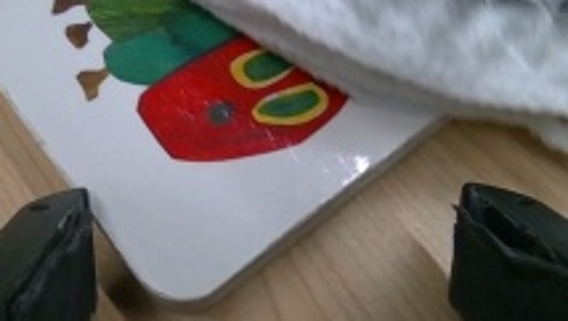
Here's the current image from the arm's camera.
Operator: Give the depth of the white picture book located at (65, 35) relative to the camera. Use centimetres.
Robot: Estimated at 11.1 centimetres.
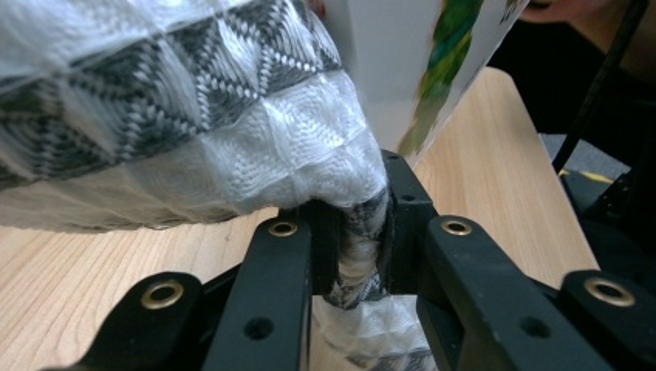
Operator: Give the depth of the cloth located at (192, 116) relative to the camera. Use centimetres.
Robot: Estimated at 5.6 centimetres.
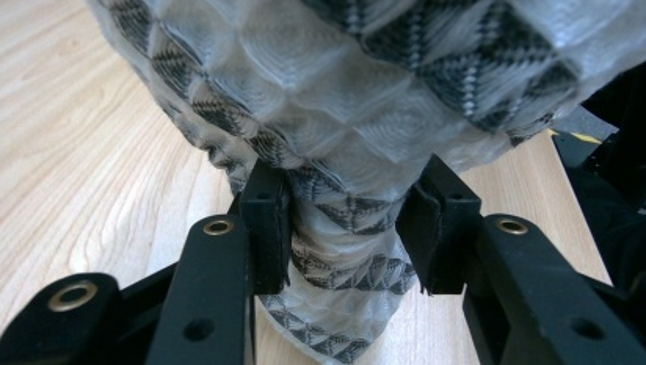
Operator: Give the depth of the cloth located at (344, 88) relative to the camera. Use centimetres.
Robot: Estimated at 5.6 centimetres.
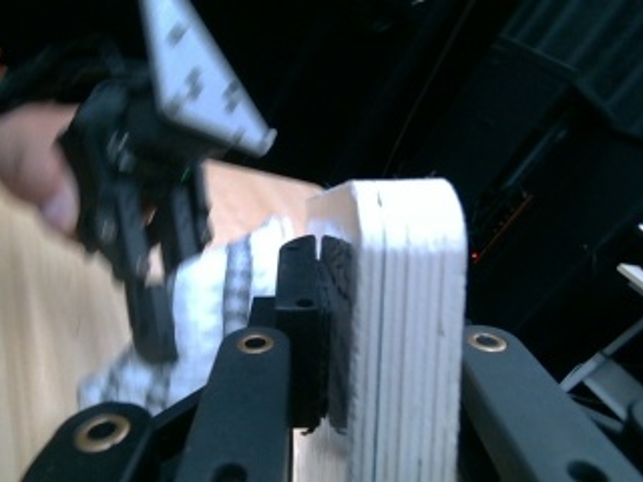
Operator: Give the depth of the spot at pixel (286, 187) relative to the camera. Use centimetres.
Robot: Estimated at 70.6 centimetres.
